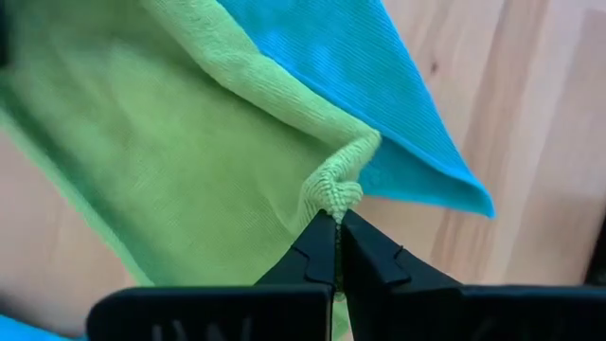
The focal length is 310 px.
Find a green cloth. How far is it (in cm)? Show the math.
Location: (199, 152)
Opposite edges: (87, 220), (241, 29)
Size in the image = √((241 - 87)² + (220 - 29)²) = 245 px
Actual size ≈ 15.0 cm
Distance = focal length × actual size / size in the image = 310 × 15.0 / 245 = 19.0 cm
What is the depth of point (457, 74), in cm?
18.3
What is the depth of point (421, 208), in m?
0.188
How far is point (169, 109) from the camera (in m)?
0.188
